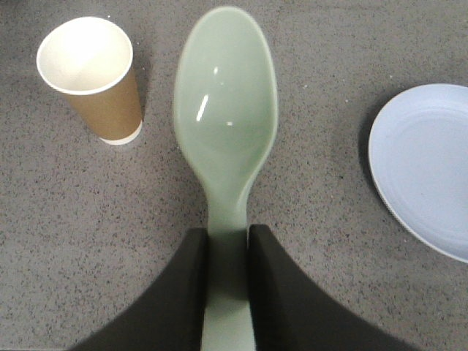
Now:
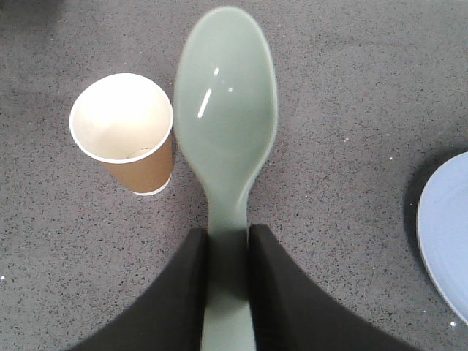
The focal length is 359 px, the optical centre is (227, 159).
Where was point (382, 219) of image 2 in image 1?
[338, 154]
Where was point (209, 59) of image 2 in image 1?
moved
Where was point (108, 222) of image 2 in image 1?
[84, 170]
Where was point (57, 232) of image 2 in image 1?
[35, 180]
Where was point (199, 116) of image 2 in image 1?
moved
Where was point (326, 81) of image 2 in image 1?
[286, 35]
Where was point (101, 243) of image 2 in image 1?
[77, 189]
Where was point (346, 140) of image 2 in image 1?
[305, 86]
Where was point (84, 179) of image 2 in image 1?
[59, 133]
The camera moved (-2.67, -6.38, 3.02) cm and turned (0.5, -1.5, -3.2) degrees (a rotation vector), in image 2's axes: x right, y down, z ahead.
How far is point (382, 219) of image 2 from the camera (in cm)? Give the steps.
Match in image 1: (338, 154)
Lens distortion: small
Corrected for the turn = (338, 154) rotated by (-0.5, 1.5, 3.2) degrees = (348, 164)
Parallax in y = 164 - 219 = -55 px
Pixels from centre = 164 - 159 = 5 px
Depth = (focal length × move down - pixels from centre × move ahead) / parallax = (359 × (-6.38) - 5 × 3.02) / (-55) = (-2290.42 - 15.1) / (-55) = -2305.52 / (-55) = 41.9 cm
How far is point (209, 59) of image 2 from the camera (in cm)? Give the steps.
Match in image 1: it moved, so can't triangulate
Depth ≈ 13.4 cm
